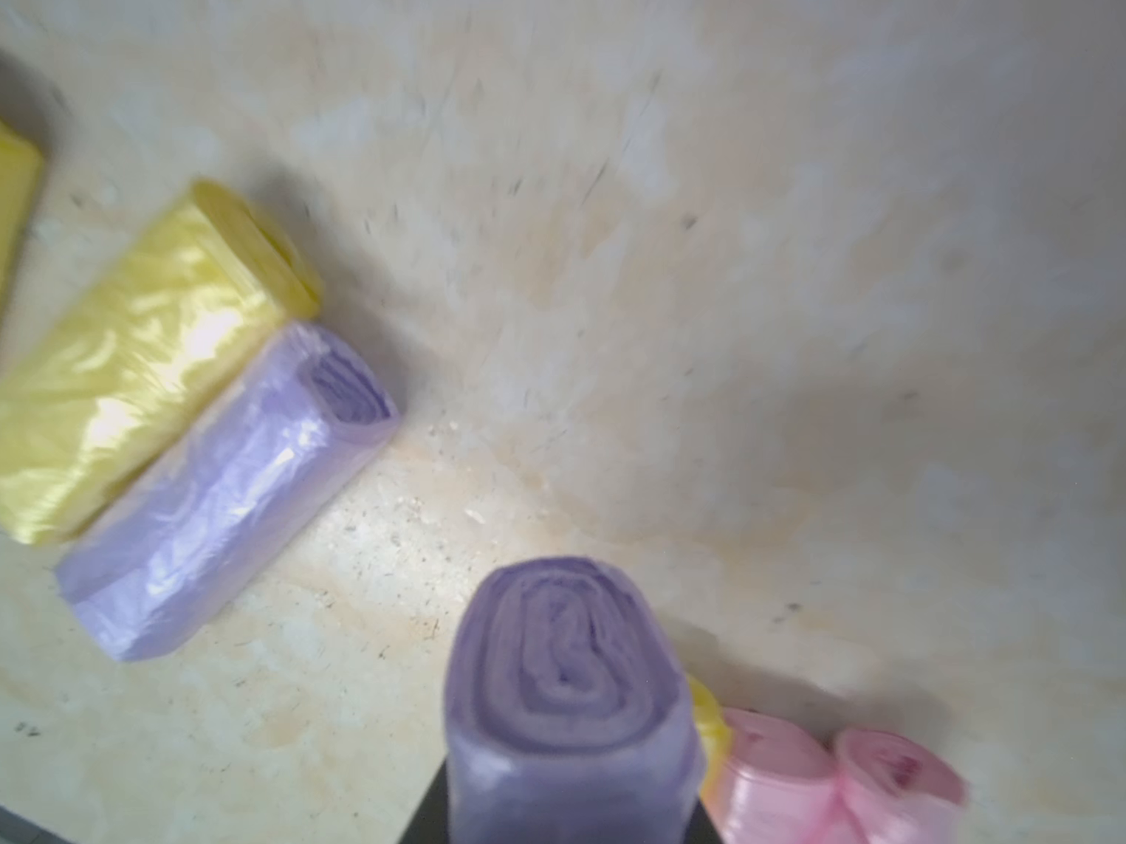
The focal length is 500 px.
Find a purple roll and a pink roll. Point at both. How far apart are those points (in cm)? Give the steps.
Purple roll: at (305, 419), depth ≈ 12.1 cm
Pink roll: at (773, 797), depth ≈ 13.8 cm
Difference in the image plane ≈ 15.6 cm
Depth difference = 13.8 - 12.1 = 1.7 cm
Straight-line distance = √(difference in the image plane² + depth difference²) = √(15.6² + 1.7²) = 15.7 cm
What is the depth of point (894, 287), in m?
0.14
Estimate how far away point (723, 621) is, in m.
0.16
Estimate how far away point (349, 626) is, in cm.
16.2
